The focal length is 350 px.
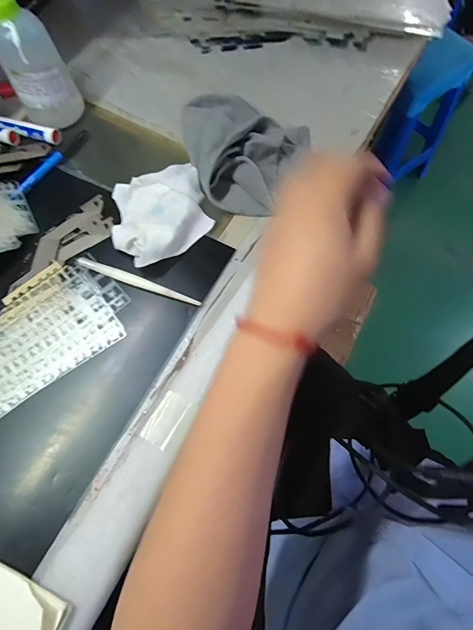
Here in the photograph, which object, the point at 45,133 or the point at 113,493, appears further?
the point at 45,133

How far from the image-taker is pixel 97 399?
315mm

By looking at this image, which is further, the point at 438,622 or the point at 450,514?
the point at 450,514

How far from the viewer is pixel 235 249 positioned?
366 millimetres

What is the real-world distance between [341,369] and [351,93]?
43.9cm

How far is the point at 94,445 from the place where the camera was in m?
0.302

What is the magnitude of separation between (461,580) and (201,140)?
47.4 centimetres

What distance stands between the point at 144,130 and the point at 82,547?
438 millimetres

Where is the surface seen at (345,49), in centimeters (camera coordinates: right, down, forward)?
(14.7, -35.8, 47.1)

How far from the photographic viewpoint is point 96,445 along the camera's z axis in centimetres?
30.2

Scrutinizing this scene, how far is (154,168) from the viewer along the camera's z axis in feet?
1.338

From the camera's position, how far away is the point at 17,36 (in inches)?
13.38

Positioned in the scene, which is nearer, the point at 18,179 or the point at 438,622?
the point at 438,622

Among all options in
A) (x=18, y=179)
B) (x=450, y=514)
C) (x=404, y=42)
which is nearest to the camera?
(x=450, y=514)

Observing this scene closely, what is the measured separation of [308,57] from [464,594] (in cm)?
59.4

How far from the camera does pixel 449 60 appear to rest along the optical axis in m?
0.992

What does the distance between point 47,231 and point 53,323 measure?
0.106 metres

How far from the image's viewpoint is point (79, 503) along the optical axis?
28.3 centimetres

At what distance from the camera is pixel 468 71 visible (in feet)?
3.518

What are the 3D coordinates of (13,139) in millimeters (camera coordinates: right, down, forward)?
(-264, -208, 414)

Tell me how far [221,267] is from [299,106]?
244 mm

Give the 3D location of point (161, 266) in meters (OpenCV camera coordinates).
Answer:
(-0.076, -0.049, 0.351)

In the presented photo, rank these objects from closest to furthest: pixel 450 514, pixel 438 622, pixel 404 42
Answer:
pixel 438 622 → pixel 450 514 → pixel 404 42
